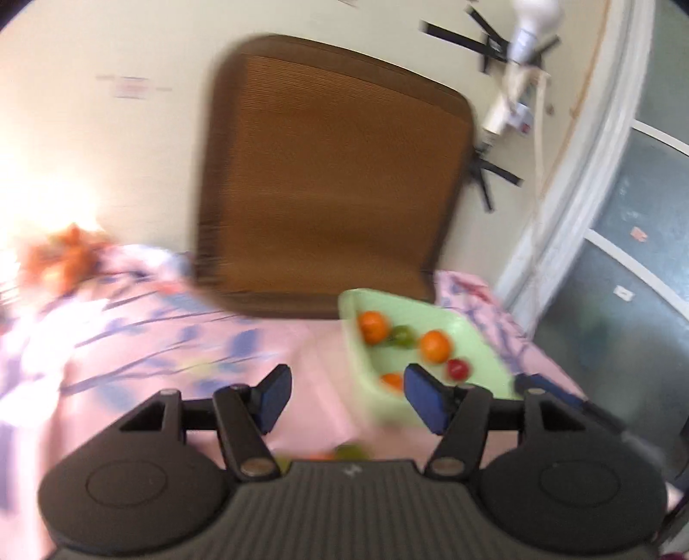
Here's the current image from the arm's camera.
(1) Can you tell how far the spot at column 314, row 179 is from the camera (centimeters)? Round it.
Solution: I'd say 37 cm.
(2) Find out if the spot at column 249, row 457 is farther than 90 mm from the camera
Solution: no
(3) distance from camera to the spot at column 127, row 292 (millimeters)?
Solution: Around 287 mm.
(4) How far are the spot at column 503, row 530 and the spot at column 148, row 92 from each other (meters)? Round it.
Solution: Straight line: 0.41 m.
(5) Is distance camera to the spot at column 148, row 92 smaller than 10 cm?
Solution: no
